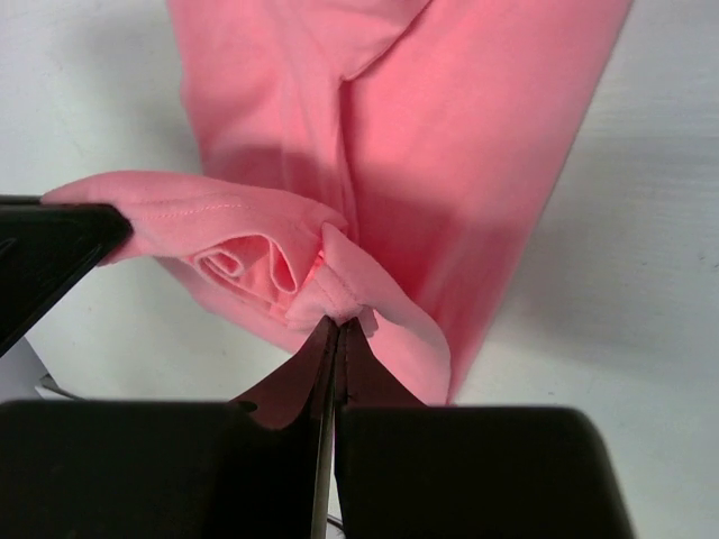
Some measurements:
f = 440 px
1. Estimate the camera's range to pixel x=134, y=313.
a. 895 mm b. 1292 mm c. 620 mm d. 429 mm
d
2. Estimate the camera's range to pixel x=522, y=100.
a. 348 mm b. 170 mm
b
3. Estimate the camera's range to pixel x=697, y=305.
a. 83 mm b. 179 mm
b
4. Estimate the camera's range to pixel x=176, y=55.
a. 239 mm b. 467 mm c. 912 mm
a
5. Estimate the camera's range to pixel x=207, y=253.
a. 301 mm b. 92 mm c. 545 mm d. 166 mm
d
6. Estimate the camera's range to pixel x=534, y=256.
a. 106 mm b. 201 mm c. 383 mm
b
